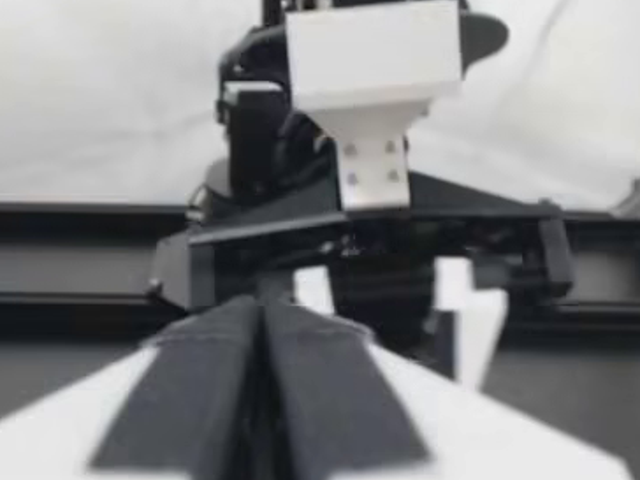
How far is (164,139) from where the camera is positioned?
90.4 cm

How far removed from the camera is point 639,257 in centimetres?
87.1

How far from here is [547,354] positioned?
2.404 ft

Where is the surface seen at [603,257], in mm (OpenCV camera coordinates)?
(217, 14, 869)

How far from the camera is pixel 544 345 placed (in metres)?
0.743

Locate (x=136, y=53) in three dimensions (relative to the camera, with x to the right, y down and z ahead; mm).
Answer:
(-142, -144, 869)

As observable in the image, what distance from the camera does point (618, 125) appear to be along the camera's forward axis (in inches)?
36.79

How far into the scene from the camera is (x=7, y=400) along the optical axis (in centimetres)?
65.0

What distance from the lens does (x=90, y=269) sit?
77.3 centimetres

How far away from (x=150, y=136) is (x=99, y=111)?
0.045 metres

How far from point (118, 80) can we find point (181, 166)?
0.089 metres

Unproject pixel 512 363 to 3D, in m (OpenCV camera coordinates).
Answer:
(0.123, 0.079, 0.722)

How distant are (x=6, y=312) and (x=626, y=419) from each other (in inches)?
15.46

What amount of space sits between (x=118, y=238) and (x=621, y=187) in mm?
425

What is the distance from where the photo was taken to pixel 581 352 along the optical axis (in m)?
0.736

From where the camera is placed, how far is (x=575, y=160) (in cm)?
94.6
